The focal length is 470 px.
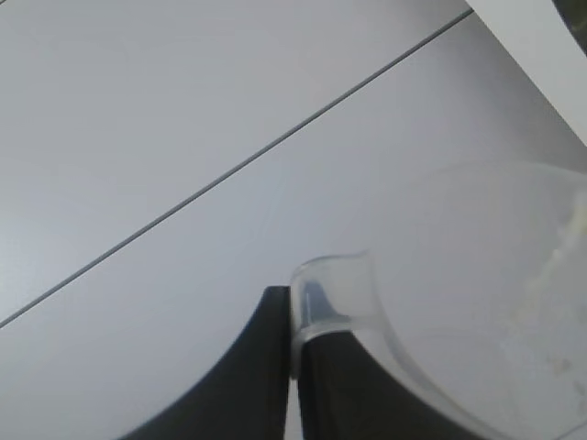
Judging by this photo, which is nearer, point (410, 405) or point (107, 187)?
point (410, 405)

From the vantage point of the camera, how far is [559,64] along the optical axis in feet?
1.224

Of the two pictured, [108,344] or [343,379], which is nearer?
[343,379]

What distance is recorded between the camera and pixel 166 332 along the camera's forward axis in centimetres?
52.3

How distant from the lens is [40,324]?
53.5cm

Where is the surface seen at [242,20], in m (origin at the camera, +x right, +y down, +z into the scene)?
(-0.064, -0.212, 0.538)

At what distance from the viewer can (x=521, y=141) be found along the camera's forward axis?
1.679 feet

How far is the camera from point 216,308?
519 mm

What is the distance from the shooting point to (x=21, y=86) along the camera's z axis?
52.4 cm

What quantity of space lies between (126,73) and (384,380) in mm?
529

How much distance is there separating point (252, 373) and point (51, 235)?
0.523m

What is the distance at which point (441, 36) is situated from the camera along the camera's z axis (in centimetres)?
52.7

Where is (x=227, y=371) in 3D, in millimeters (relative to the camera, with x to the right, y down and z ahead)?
(-12, 28, 81)

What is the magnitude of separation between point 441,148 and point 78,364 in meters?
0.468

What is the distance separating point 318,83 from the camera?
1.754ft

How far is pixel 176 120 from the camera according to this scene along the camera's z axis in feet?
1.750

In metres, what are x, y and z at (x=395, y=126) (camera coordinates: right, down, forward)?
(0.106, -0.090, 0.522)

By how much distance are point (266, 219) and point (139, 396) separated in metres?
0.239

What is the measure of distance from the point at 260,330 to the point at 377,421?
1.42 inches

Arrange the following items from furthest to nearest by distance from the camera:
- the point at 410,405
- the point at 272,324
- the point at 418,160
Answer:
the point at 418,160, the point at 272,324, the point at 410,405

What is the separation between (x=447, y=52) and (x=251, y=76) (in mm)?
218

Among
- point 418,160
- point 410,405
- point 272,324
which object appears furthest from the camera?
point 418,160

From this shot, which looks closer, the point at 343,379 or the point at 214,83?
the point at 343,379
